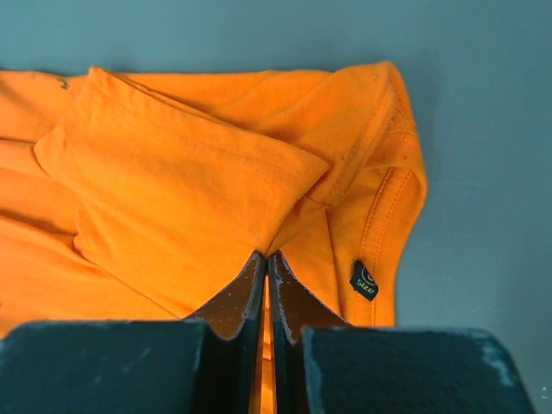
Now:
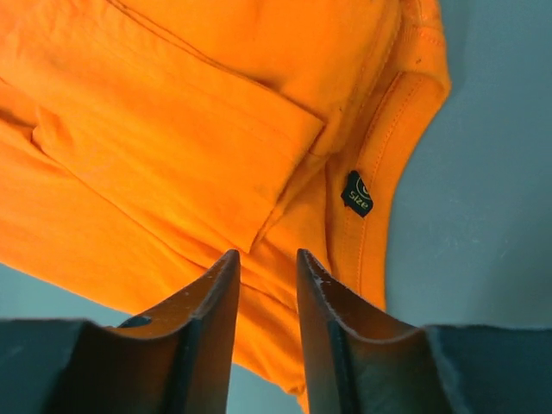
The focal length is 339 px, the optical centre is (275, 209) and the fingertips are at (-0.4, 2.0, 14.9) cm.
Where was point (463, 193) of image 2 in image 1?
[456, 271]
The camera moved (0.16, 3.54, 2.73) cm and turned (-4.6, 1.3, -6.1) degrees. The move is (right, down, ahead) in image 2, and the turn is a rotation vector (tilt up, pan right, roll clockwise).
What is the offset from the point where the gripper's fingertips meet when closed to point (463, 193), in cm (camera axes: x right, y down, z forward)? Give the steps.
Match in image 1: (456, 271)
Lens distortion: small
With the camera's turn undone = (456, 271) rotated by (4.6, -1.3, 6.1) degrees = (438, 261)
Disparity in y = 261 − 193 = 68 px
Pixels from centre = 261 − 209 = 52 px
Depth = (focal length × move down − pixels from centre × move ahead) ÷ disparity = (339 × 3.54 − 52 × 2.73) ÷ 68 = (1200.06 − 141.96) ÷ 68 = 1058.1 ÷ 68 = 15.6 cm
Right of the camera = (x − centre x) × depth ÷ focal length = (463 − 275) × 15.6 ÷ 339 = 8.7 cm
Down from the camera = (y − centre y) × depth ÷ focal length = (193 − 209) × 15.6 ÷ 339 = -0.7 cm
From the fingertips = (right, down, depth) − fingertips = (8.7, -0.7, 15.6) − (-0.4, 2.0, 14.9) = (9.1, -2.7, 0.7) cm
Between the fingers? no
